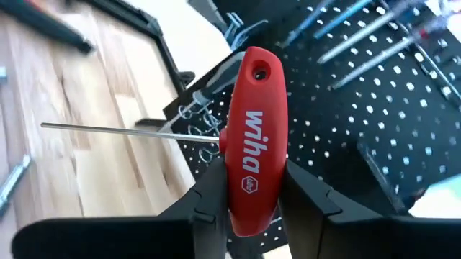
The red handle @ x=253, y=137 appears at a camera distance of 3.6 in.
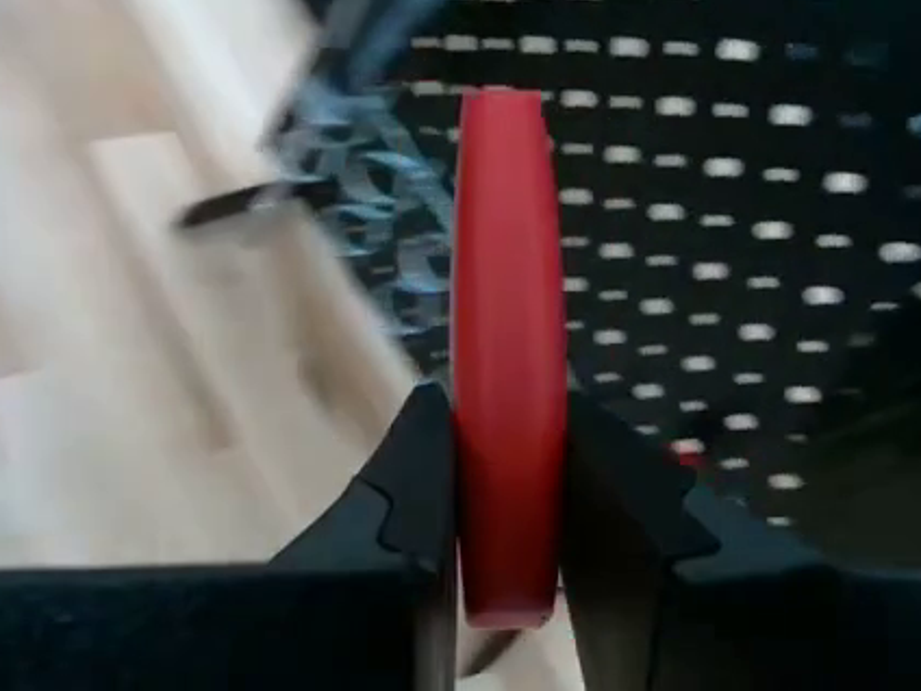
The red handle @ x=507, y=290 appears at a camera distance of 3.6 in.
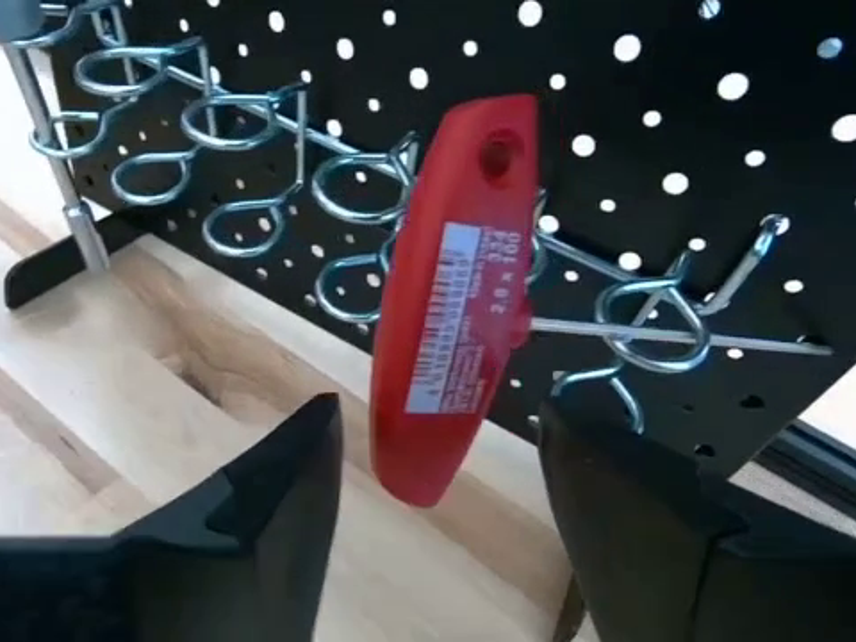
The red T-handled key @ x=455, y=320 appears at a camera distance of 3.8 in.
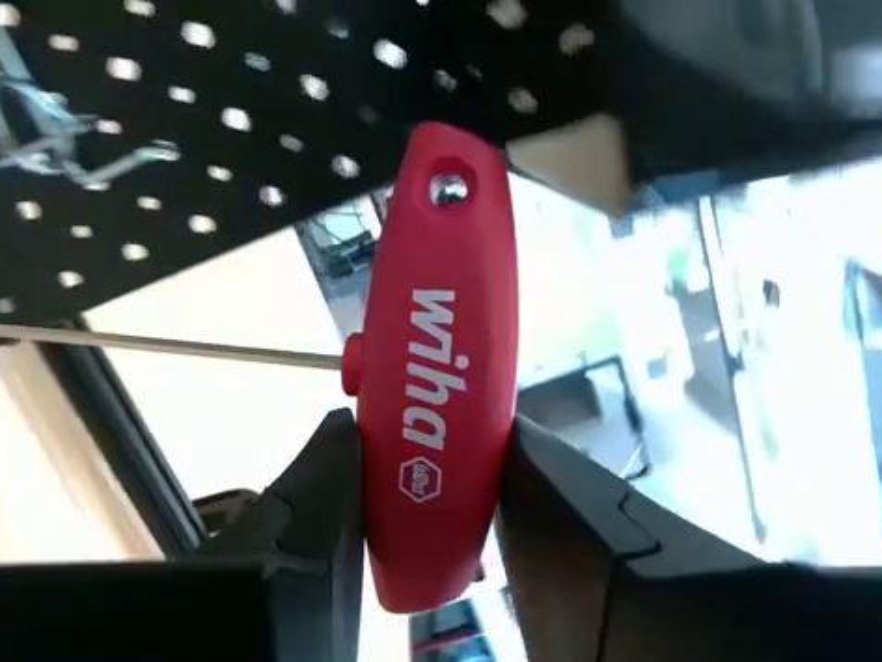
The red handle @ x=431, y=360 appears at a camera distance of 3.6 in.
